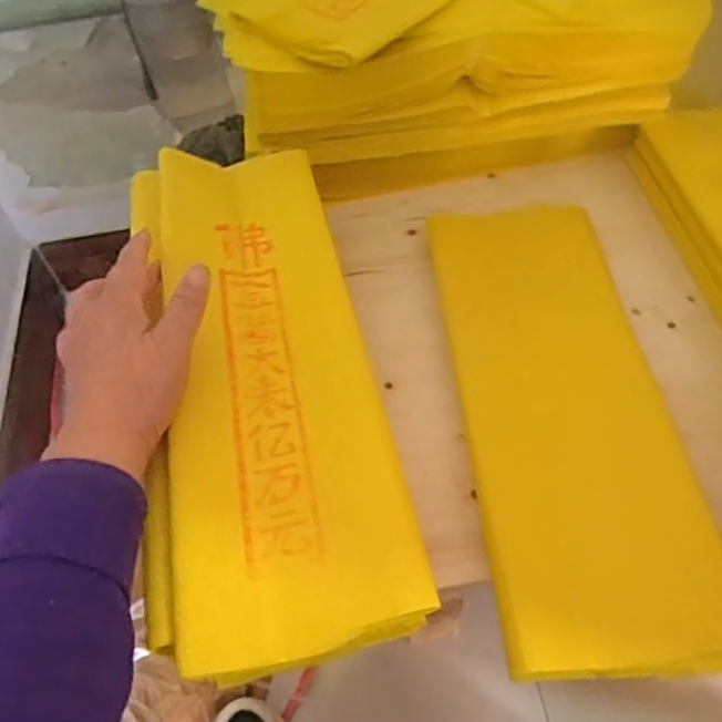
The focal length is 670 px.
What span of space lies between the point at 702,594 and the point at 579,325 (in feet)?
0.654

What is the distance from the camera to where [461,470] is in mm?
474

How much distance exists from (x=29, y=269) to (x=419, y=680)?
2.663 feet

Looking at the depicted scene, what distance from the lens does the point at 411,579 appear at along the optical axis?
33.1 centimetres

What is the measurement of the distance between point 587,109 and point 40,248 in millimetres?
847

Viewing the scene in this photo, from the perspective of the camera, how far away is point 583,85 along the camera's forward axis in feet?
1.885

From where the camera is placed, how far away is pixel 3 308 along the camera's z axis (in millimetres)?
949

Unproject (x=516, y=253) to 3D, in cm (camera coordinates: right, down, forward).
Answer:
(12.5, -8.7, 54.3)

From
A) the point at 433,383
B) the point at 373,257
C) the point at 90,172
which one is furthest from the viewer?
the point at 90,172

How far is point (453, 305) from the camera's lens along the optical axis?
52.0 centimetres

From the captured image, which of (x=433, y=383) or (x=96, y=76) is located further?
(x=96, y=76)

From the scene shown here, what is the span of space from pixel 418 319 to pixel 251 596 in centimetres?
29.0

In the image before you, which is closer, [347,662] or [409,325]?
[409,325]

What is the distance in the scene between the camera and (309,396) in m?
0.396

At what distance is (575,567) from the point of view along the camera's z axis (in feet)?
1.299

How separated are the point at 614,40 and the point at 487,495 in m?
0.376

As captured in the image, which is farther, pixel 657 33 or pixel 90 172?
pixel 90 172

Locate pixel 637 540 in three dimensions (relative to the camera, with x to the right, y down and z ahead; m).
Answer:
(0.163, 0.106, 0.398)

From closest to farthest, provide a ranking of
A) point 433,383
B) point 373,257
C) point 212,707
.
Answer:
point 433,383 → point 373,257 → point 212,707

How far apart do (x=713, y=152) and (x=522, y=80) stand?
0.165 m

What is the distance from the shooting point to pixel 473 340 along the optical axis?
1.632 ft

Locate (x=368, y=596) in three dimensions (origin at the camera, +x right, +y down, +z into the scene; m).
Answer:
(0.004, 0.115, 0.329)

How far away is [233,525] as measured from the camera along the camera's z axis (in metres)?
0.355
